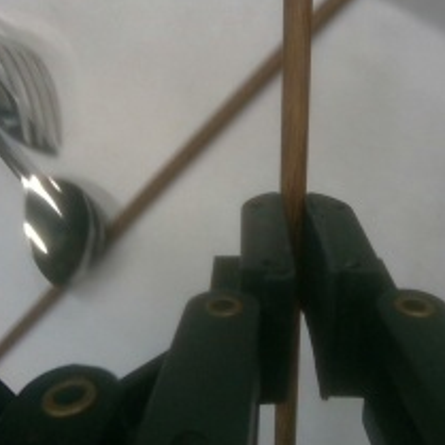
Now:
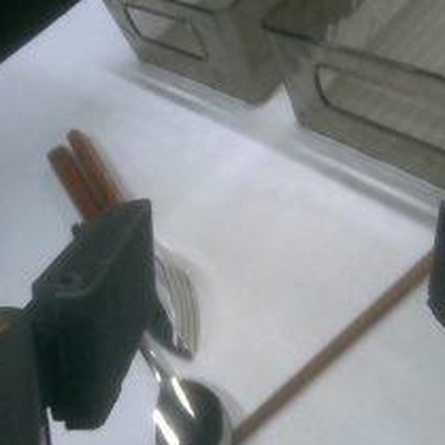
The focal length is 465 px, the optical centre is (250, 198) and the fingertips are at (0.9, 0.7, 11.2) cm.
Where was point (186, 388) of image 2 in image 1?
[51, 188]
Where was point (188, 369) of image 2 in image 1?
[53, 166]
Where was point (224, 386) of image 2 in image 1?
[94, 179]
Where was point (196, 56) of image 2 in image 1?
out of view
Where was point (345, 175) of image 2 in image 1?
out of view
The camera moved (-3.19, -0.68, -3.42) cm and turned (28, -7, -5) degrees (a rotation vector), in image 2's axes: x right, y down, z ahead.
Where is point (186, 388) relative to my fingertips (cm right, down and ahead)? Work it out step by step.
Same point in image 1: (51, 188)
Lens distortion: small
Without the rotation = (51, 188) rotated by (-28, 7, 5) degrees = (90, 410)
Shift in x = 90 - 186 = -96 px
Pixels from centre = 90 - 250 = -160 px
Depth = (focal length · move right - pixels from centre · move ahead) / shift = (465 · (-3.19) - (-160) · (-3.42)) / (-96) = (-1483.35 - 547.2) / (-96) = -2030.55 / (-96) = 21.2 cm
Right of the camera = (x - centre x) · depth / focal length = (186 - 250) · 21.2 / 465 = -2.9 cm
Down from the camera = (y - centre y) · depth / focal length = (388 - 198) · 21.2 / 465 = 8.7 cm
Offset = (right, down, depth) - fingertips = (-2.9, 8.7, 21.2) - (0.9, 0.7, 11.2) = (-3.8, 8.0, 10.0) cm
Would closing now pinch that exact spot? no
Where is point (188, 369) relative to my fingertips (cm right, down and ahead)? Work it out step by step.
Same point in image 1: (53, 166)
Lens distortion: small
Without the rotation = (53, 166) rotated by (-28, 7, 5) degrees = (98, 385)
Shift in x = 98 - 188 = -90 px
Pixels from centre = 98 - 250 = -152 px
Depth = (focal length · move right - pixels from centre · move ahead) / shift = (465 · (-3.19) - (-152) · (-3.42)) / (-90) = (-1483.35 - 519.84) / (-90) = -2003.19 / (-90) = 22.3 cm
Right of the camera = (x - centre x) · depth / focal length = (188 - 250) · 22.3 / 465 = -3.0 cm
Down from the camera = (y - centre y) · depth / focal length = (369 - 198) · 22.3 / 465 = 8.2 cm
Offset = (right, down, depth) - fingertips = (-3.0, 8.2, 22.3) - (0.9, 0.7, 11.2) = (-3.9, 7.5, 11.1) cm
Would closing now pinch that exact spot? no
